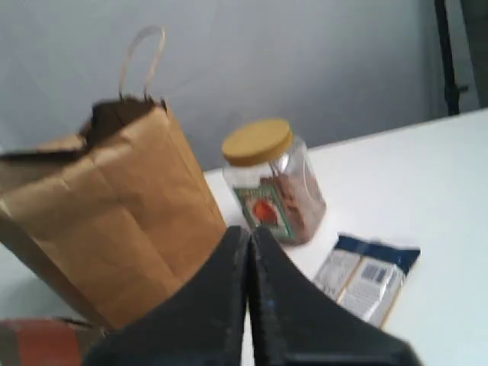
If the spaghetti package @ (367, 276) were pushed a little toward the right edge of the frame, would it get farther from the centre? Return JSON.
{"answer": "yes"}

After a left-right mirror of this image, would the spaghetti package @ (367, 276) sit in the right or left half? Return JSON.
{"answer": "left"}

